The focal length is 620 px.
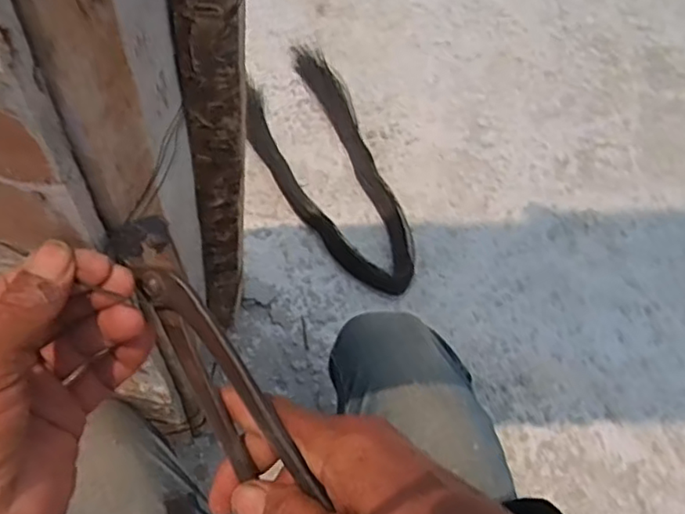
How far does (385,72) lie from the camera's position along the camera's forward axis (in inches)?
45.49

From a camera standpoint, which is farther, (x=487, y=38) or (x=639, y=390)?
(x=487, y=38)

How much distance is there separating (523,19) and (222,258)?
35.37 inches

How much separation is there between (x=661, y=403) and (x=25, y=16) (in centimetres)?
97.9

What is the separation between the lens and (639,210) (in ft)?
3.541

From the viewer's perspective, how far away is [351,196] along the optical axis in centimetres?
102.0

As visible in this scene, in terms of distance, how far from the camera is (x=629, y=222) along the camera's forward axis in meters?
1.071

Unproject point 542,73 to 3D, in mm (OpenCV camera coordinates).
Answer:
(378, -351, 1235)

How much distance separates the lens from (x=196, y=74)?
1.379 feet

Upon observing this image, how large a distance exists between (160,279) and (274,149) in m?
0.770

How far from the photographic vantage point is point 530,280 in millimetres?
1005

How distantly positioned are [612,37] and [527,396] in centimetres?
78.6

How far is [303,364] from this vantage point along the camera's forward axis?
0.874m

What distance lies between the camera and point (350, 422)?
25.9 cm

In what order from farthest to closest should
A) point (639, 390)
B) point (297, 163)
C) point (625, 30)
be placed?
point (625, 30) → point (297, 163) → point (639, 390)

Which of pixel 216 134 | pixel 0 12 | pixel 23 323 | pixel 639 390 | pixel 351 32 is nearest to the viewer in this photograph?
pixel 0 12

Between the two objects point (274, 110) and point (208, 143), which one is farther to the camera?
point (274, 110)

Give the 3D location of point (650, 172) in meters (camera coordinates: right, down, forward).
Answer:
(0.529, -0.145, 1.128)

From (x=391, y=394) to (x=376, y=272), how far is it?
0.366 meters

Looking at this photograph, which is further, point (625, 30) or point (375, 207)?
point (625, 30)

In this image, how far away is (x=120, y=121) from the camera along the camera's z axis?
0.245 meters

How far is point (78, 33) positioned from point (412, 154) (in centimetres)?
91.4

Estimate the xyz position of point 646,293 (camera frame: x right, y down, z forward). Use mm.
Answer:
(469, 58, 1013)
